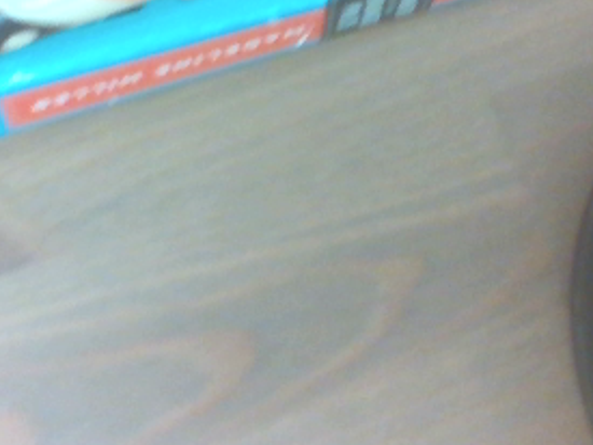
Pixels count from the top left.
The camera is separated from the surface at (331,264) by 26.7 centimetres.
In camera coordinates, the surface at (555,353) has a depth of 27.0 centimetres.
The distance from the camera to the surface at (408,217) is 26.7 centimetres.
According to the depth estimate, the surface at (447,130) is 26.7 centimetres from the camera.
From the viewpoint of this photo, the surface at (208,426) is 26.4 centimetres away.
